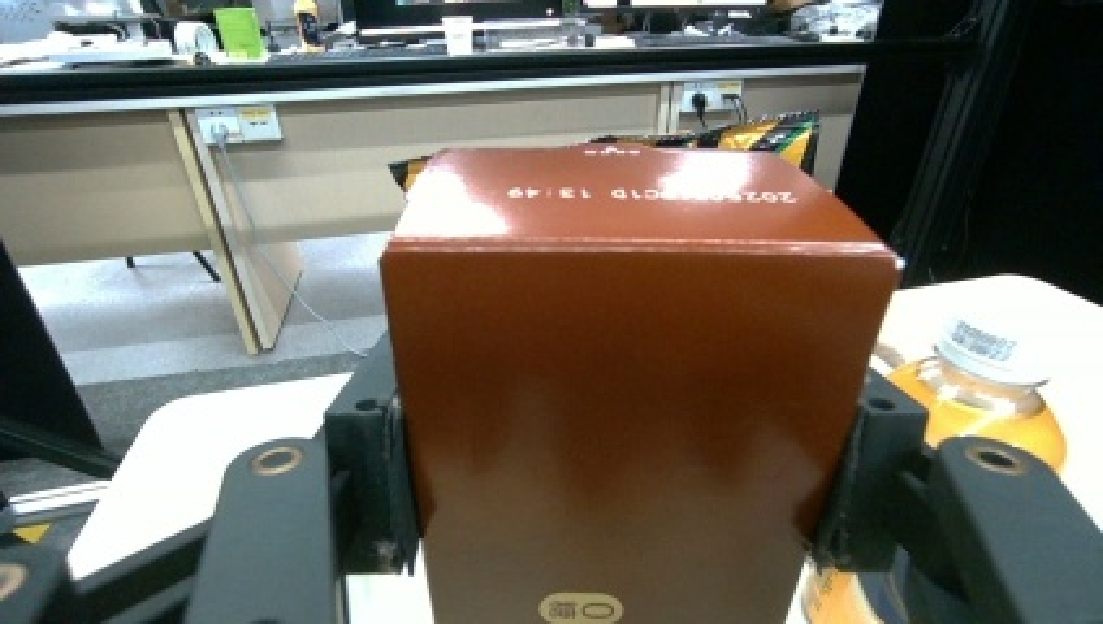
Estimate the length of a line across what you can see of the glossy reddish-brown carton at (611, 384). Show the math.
Physical size ≈ 5.6 cm
Endpoints: (401, 384), (859, 384)
Apparent size = 859 − 401 = 458 px
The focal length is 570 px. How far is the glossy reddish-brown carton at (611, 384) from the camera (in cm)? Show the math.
Depth = focal length × physical size / apparent size = 570 × 5.6 / 458 = 7.0 cm
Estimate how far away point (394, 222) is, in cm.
152.4
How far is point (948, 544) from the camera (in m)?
0.062
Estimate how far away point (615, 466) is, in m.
0.075
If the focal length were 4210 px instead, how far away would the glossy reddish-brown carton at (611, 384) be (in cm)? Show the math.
Depth = focal length × physical size / apparent size = 4210 × 5.6 / 458 = 51.5 cm
